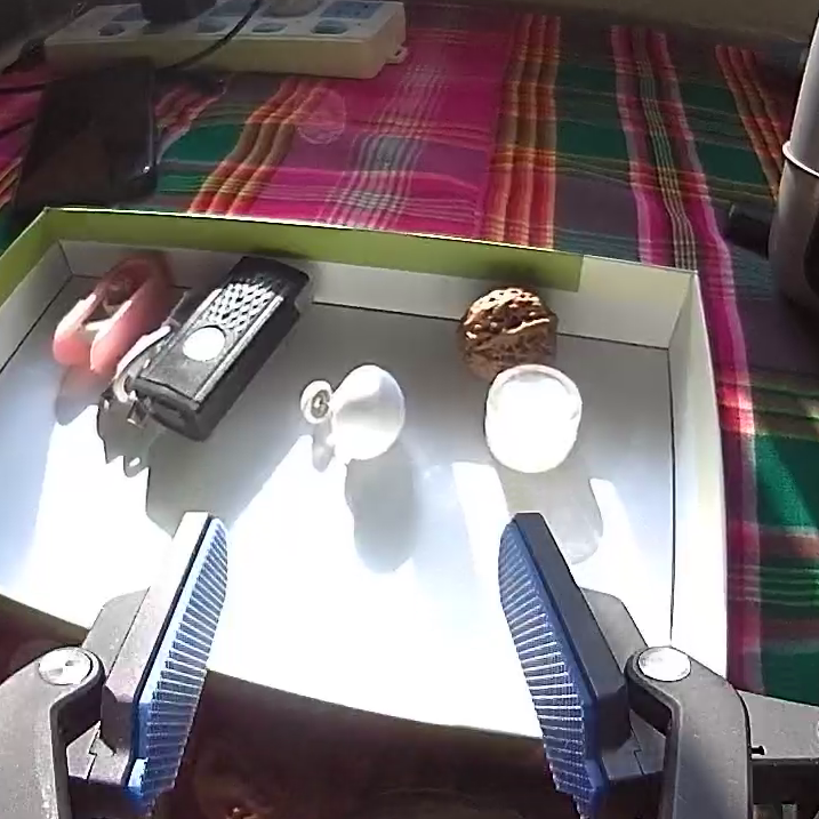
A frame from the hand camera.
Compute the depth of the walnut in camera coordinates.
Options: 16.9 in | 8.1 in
8.1 in
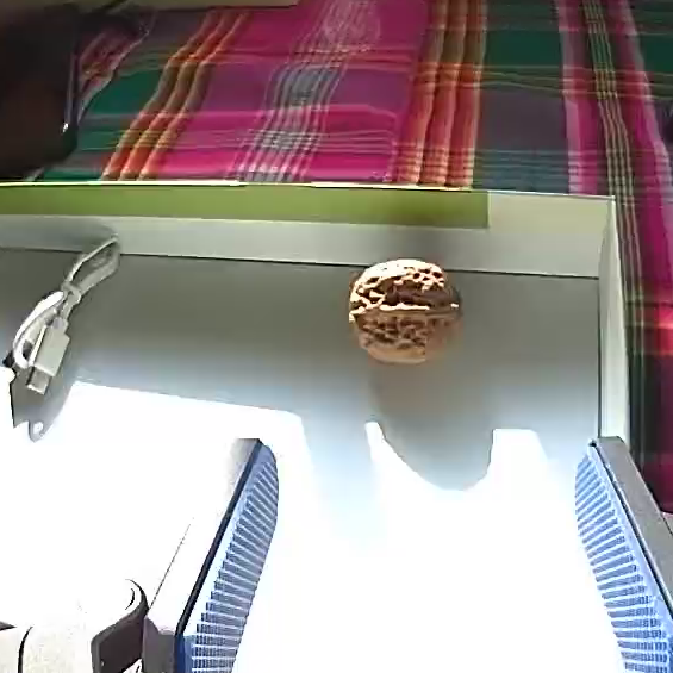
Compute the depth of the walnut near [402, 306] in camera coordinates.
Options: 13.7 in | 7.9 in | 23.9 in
7.9 in
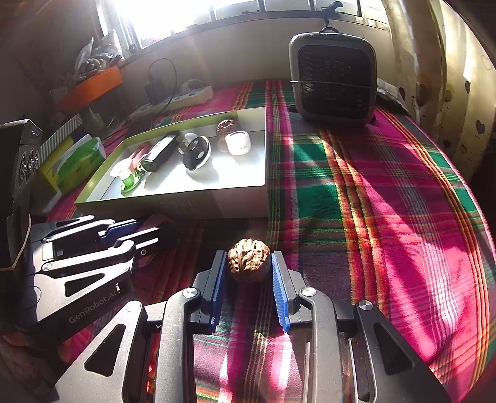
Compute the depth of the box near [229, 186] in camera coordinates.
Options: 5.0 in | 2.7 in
5.0 in
